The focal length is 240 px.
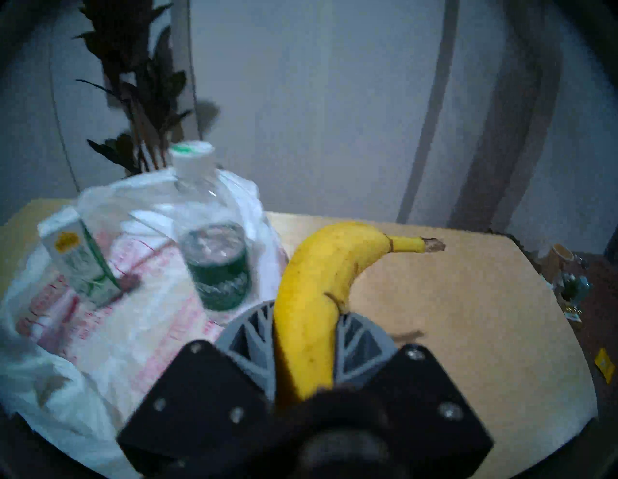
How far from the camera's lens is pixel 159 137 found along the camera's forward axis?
3.966 ft

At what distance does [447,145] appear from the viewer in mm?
1361

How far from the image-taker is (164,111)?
1.10 metres

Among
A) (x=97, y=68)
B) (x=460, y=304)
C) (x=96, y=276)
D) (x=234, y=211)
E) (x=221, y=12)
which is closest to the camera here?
(x=234, y=211)

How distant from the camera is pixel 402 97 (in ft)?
3.53

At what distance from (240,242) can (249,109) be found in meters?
1.40

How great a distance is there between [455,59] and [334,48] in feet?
2.31

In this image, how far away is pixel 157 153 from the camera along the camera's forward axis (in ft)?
4.13

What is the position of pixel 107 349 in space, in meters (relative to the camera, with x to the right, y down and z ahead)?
(-0.213, 0.119, 0.214)

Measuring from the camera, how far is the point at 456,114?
1.25 metres

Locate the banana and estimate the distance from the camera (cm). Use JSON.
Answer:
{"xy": [321, 285], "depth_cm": 10.3}

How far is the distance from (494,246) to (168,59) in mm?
1521

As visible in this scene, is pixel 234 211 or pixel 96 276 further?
pixel 96 276

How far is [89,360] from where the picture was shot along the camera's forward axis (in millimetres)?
200

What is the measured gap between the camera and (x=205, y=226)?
0.18m

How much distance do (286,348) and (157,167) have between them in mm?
1512

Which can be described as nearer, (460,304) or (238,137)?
(460,304)

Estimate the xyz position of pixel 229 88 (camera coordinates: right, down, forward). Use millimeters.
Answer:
(-444, -872, 1272)
